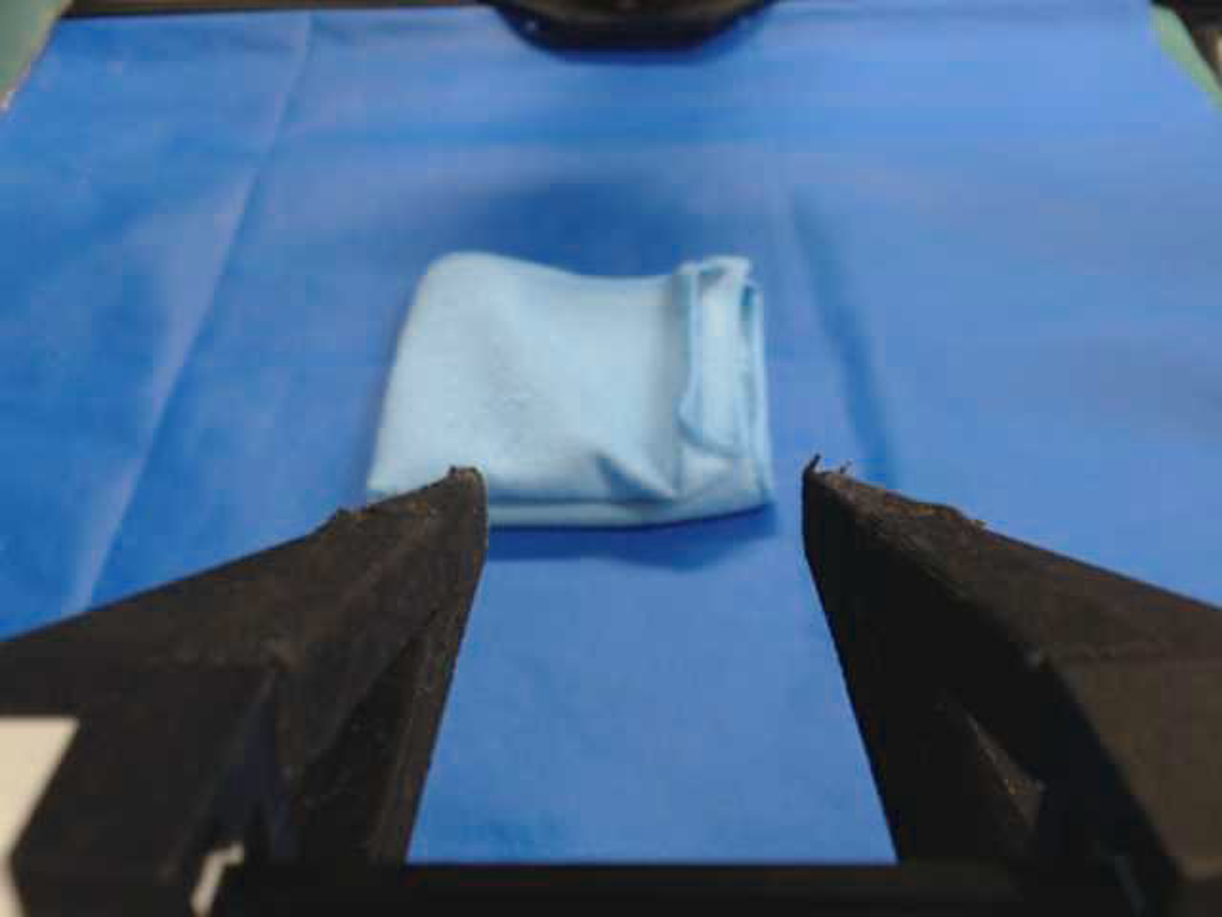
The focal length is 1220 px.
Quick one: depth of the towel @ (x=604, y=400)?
roughly 448 millimetres

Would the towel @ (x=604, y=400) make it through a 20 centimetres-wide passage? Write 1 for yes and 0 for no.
1

